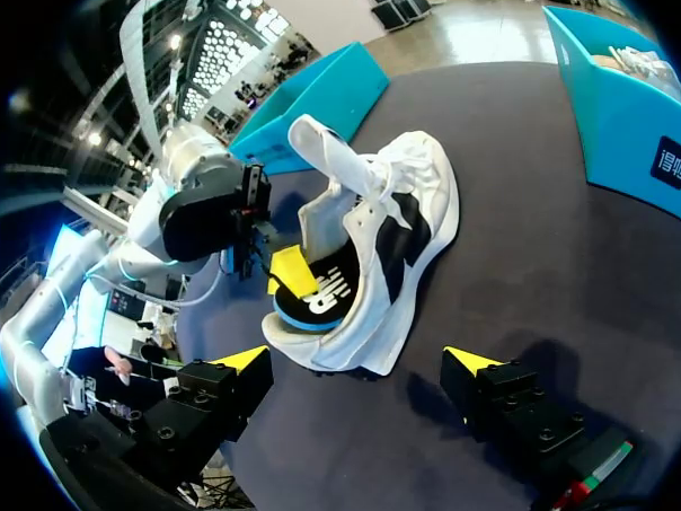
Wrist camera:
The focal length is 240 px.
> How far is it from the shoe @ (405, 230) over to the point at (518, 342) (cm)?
14.0 centimeters
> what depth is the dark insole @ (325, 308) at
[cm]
17.5 centimeters
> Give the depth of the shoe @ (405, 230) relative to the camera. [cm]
19.3 centimeters
